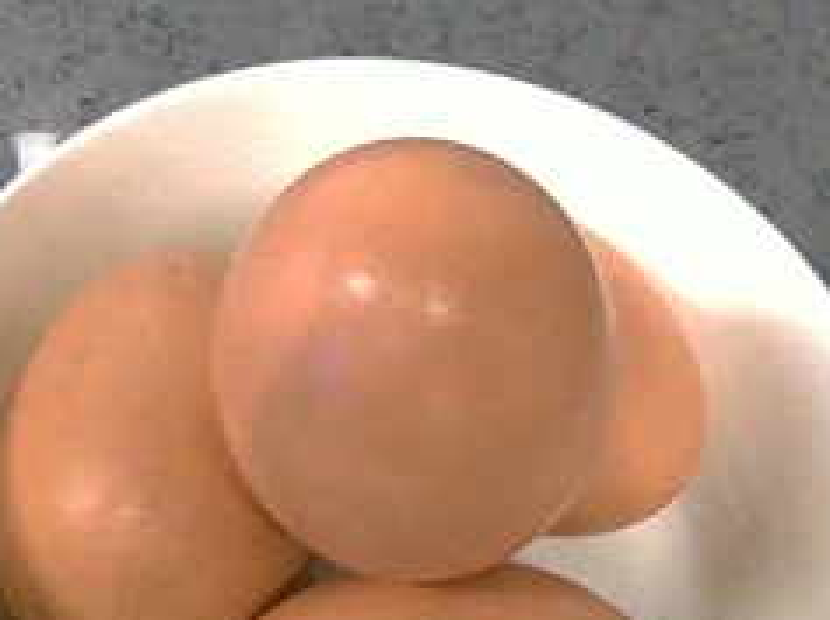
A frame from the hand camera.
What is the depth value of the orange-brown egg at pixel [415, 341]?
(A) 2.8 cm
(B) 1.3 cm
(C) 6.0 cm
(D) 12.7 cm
(D)

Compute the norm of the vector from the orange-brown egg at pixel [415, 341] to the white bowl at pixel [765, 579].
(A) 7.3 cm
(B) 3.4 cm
(A)

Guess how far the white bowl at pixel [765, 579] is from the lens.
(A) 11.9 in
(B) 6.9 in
(B)

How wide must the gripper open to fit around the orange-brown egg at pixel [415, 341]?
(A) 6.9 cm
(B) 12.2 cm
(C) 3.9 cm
(C)

